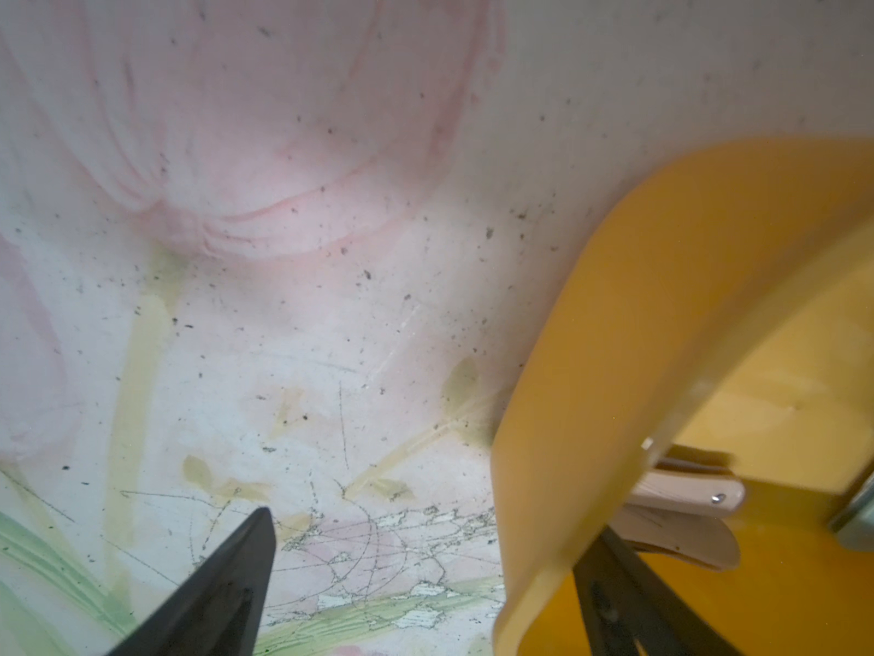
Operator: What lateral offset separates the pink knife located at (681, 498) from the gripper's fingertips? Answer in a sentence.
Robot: The arm's lateral step to align the jaws with the pink knife located at (681, 498) is 104 millimetres right.
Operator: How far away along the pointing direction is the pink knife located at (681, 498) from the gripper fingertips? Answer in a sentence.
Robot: Counting only the direction the gripper points, the pink knife located at (681, 498) is ahead of the jaw tips by 40 millimetres.
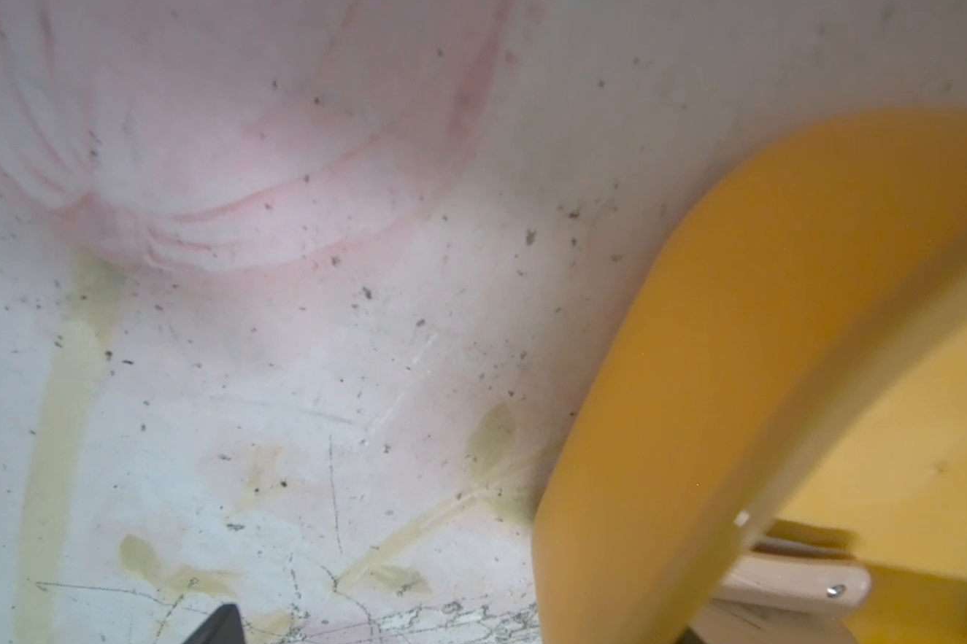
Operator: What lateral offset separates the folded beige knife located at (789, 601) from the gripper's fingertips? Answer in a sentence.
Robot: The arm's lateral step to align the jaws with the folded beige knife located at (789, 601) is 106 millimetres right.
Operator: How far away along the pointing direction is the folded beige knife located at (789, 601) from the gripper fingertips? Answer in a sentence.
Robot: Counting only the direction the gripper points, the folded beige knife located at (789, 601) is ahead of the jaw tips by 40 millimetres.
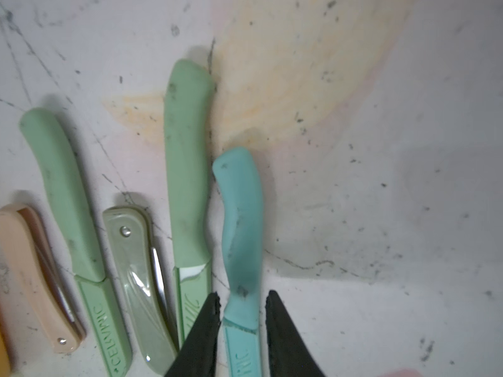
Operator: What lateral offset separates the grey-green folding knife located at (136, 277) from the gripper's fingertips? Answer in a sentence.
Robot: The arm's lateral step to align the jaws with the grey-green folding knife located at (136, 277) is 54 millimetres left.
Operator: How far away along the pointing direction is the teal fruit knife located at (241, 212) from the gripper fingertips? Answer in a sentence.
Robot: Counting only the direction the gripper points, the teal fruit knife located at (241, 212) is ahead of the jaw tips by 12 millimetres.
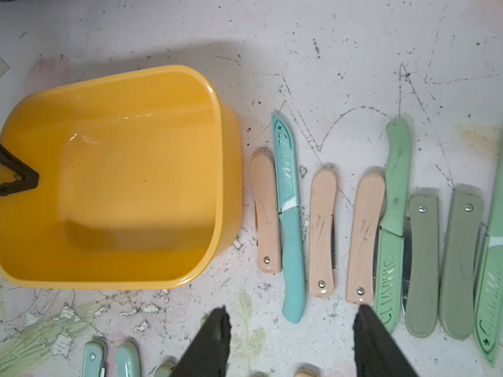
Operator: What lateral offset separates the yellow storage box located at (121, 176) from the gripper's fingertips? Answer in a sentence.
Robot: The arm's lateral step to align the jaws with the yellow storage box located at (121, 176) is 181 millimetres left.
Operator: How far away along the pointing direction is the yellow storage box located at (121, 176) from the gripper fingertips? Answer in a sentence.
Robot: Counting only the direction the gripper points, the yellow storage box located at (121, 176) is ahead of the jaw tips by 219 millimetres.
